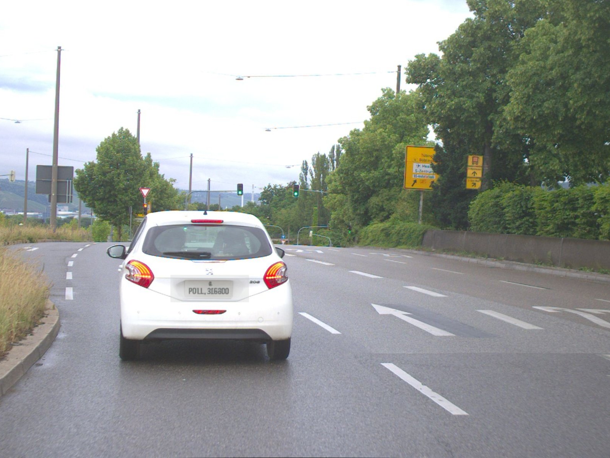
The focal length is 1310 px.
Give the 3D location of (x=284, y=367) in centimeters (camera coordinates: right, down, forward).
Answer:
(-19, 129, 1225)

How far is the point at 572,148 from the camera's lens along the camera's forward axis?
49.2 meters

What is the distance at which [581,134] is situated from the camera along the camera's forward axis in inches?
1625

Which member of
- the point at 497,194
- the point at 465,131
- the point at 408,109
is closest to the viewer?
the point at 465,131

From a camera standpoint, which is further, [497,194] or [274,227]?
[497,194]

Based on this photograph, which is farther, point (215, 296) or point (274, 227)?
point (274, 227)

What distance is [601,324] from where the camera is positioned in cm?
1851

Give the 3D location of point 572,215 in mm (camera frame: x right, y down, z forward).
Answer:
(7930, -411, 38961)

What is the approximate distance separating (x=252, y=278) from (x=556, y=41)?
32034 mm

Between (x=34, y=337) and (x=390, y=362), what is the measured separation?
3728 millimetres

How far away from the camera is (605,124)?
4166 cm

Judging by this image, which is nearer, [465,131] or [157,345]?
[157,345]

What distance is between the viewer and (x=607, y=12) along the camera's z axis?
38185 mm

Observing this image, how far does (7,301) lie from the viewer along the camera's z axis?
44.7ft

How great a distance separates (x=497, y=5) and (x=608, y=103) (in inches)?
446

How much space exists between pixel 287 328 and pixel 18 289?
160 inches

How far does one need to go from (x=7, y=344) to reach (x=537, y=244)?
99.2 feet

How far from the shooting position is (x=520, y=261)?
4136 centimetres

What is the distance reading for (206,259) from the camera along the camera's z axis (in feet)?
38.6

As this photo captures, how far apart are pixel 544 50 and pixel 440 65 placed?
696 centimetres

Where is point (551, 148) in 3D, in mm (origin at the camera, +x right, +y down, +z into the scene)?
(8958, -2917, 47713)

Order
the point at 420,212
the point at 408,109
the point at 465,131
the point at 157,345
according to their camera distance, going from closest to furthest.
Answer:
the point at 157,345 < the point at 465,131 < the point at 420,212 < the point at 408,109

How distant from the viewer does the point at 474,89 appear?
48.6 meters
